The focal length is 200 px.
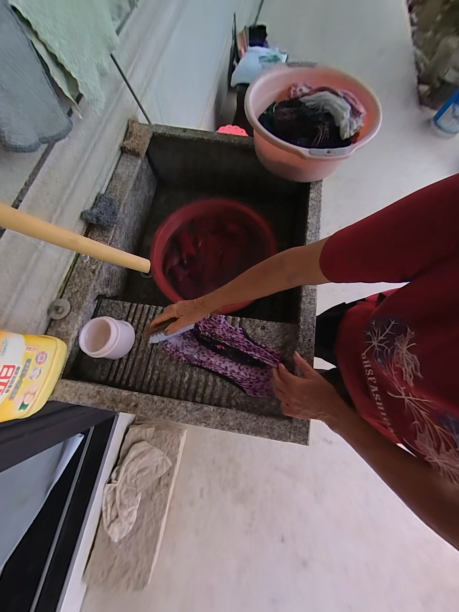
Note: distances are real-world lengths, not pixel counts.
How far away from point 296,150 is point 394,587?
1777 mm

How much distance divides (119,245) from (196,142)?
39.5 cm

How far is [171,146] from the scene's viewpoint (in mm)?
626

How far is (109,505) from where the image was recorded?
0.848 meters

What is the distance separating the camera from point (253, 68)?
4.259ft

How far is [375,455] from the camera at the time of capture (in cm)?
29.7

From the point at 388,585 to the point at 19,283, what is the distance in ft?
5.891

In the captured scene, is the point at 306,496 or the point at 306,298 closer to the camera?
the point at 306,298

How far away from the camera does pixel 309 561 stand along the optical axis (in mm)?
933

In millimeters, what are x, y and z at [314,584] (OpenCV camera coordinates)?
(402, 1313, 928)

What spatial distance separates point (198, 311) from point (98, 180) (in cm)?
43.7

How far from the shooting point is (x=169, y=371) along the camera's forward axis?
0.486 m

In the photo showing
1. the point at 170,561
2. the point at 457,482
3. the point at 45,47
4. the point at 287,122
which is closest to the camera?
the point at 457,482

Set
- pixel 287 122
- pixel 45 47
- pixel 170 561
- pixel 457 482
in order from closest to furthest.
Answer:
pixel 457 482 → pixel 45 47 → pixel 287 122 → pixel 170 561

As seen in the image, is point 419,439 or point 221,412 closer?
point 419,439

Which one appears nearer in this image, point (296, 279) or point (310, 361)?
point (296, 279)

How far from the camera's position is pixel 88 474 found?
0.827 meters

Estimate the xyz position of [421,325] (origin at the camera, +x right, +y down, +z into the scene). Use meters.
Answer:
(0.210, 0.021, 0.215)

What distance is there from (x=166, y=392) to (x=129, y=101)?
771mm

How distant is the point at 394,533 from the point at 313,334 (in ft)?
4.226

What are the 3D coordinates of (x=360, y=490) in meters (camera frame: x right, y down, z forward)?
(0.624, 0.877, 0.936)

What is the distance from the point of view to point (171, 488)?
90.7cm

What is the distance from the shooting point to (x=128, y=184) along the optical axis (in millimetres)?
548
